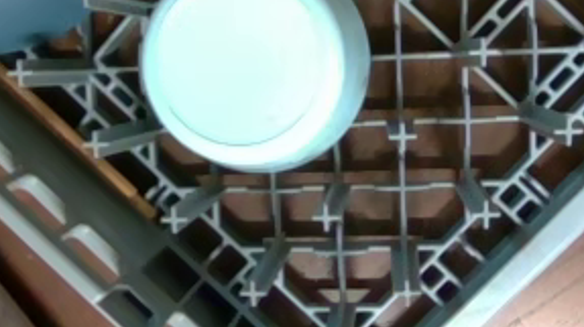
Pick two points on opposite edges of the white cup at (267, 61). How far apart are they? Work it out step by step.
Actual span ≈ 10.9 cm
Edges: (143, 61), (369, 61)
Span in pixels = 369 - 143 = 226 px
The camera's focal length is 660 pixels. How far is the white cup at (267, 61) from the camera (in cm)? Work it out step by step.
Distance = focal length × actual span / span in pixels = 660 × 10.9 / 226 = 31.8 cm
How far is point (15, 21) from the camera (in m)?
0.336
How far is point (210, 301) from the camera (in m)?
0.396
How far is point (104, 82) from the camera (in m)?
0.403
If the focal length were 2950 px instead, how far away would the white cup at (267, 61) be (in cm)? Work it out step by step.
Distance = focal length × actual span / span in pixels = 2950 × 10.9 / 226 = 142.3 cm
